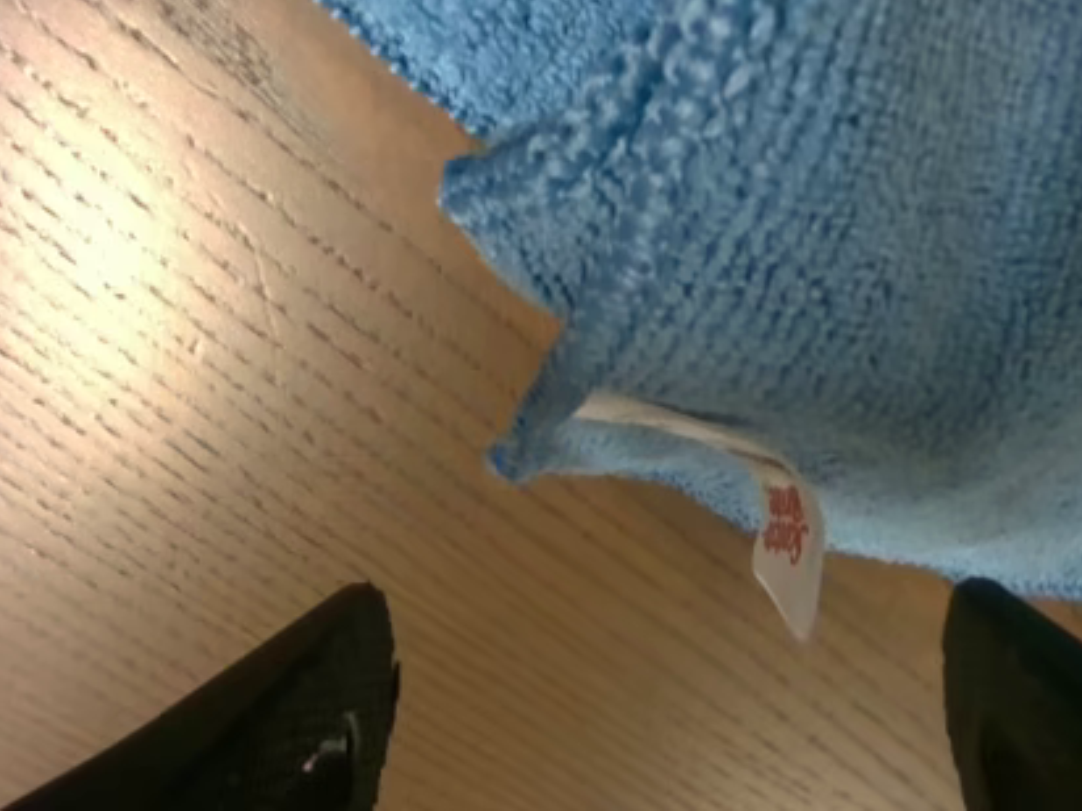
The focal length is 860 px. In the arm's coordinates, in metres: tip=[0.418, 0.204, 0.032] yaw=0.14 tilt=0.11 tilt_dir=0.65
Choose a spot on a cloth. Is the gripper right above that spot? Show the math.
Cloth: at (983, 185)
Where the gripper would land: (632, 466)
Offset right in the picture: about 0.047 m
Offset up in the picture: about 0.044 m
Picture right, in the arm's axes = (cos(yaw), sin(yaw)) = (cos(0.14), sin(0.14)) = (0.990, 0.140)
Picture up, in the arm's axes = (-sin(yaw), cos(yaw)) = (-0.140, 0.990)
Move = offset right * picture right + offset up * picture up = 0.047 * (0.990, 0.140) + 0.044 * (-0.140, 0.990) = (0.040, 0.050) m
Target = tip + move = (0.418, 0.204) + (0.040, 0.050) = (0.458, 0.254) m
Length of the move = sqrt(0.040^2 + 0.050^2) = 0.064 m
Lined up (within 0.02 m)? 0.064 >= 0.02, so no
